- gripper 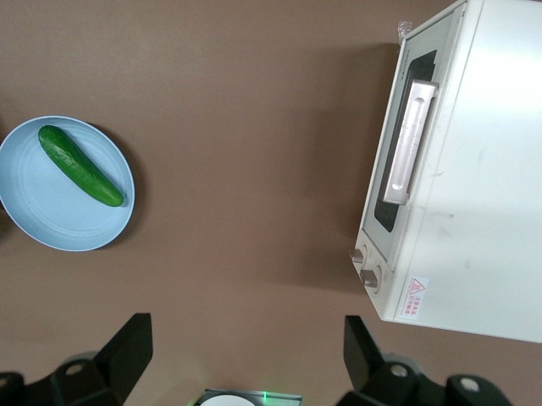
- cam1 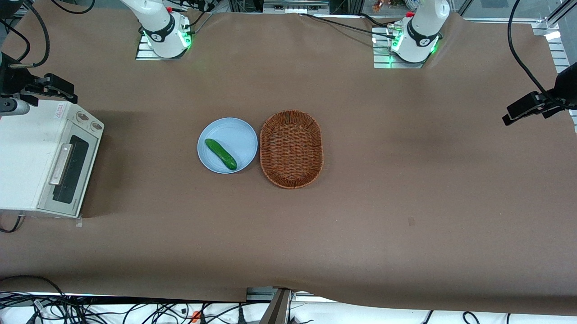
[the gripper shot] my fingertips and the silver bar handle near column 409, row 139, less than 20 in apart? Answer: Yep
